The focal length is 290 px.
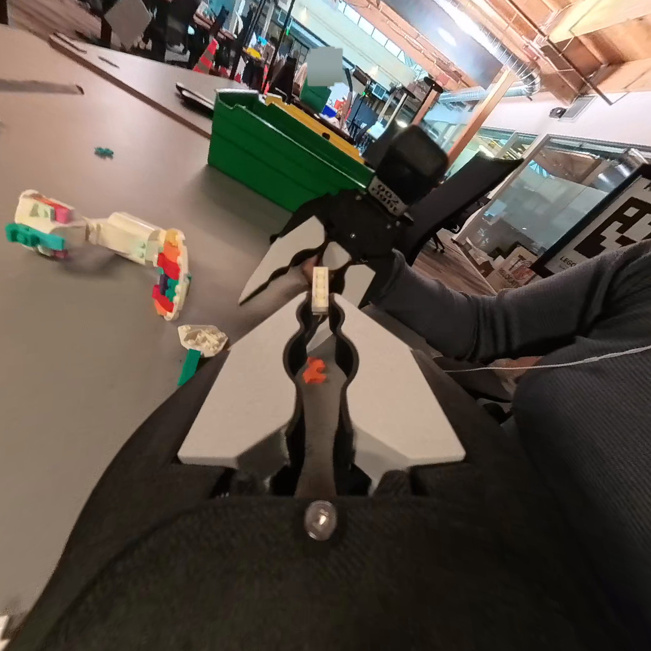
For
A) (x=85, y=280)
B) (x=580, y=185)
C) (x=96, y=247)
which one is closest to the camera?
(x=85, y=280)

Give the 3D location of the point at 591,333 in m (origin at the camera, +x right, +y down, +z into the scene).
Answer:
(0.301, 0.009, 0.325)

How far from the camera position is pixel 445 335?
415 millimetres

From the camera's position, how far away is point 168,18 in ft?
10.277

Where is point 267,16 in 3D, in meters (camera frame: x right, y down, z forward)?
(-0.983, -5.255, 4.866)

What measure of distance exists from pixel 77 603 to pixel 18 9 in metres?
4.756

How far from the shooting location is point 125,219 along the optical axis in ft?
0.717

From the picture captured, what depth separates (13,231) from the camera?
0.540 feet

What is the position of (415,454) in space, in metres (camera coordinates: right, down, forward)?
(0.020, 0.029, 0.065)

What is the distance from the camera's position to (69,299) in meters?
0.185

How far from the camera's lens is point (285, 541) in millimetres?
48

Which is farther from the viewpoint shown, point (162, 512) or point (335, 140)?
point (335, 140)

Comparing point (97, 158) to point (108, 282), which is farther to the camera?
point (97, 158)

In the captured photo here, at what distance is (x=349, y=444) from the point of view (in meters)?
0.078

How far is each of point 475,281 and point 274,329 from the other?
5.312 metres

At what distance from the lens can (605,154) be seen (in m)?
4.230

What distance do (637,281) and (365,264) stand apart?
0.289 metres

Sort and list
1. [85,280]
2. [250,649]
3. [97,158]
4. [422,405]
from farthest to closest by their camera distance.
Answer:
[97,158], [85,280], [422,405], [250,649]

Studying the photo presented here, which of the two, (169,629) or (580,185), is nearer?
(169,629)

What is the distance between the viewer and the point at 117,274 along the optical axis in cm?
22.0

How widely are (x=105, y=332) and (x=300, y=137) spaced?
23.19 inches

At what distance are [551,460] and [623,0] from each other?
572.6 centimetres

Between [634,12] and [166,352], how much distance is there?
18.191 ft
